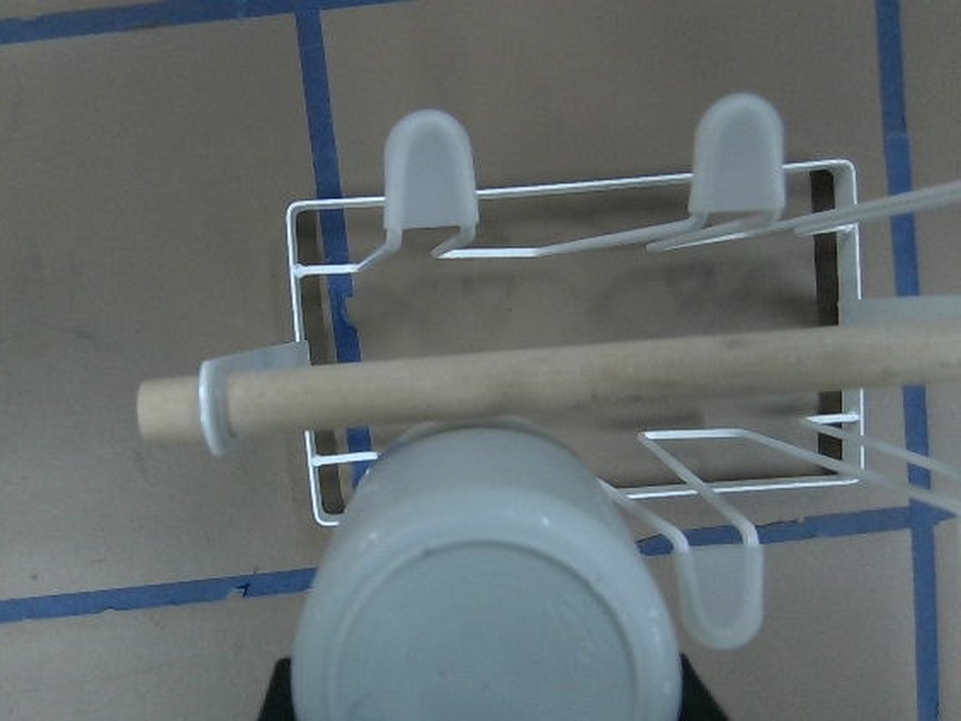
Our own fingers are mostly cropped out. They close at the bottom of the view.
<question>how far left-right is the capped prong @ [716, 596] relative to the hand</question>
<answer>Just about 5.6 centimeters right.</answer>
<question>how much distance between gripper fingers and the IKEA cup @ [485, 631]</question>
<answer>3.1 centimeters away.</answer>
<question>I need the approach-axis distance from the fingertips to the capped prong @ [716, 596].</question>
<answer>Roughly 2.3 centimeters.</answer>
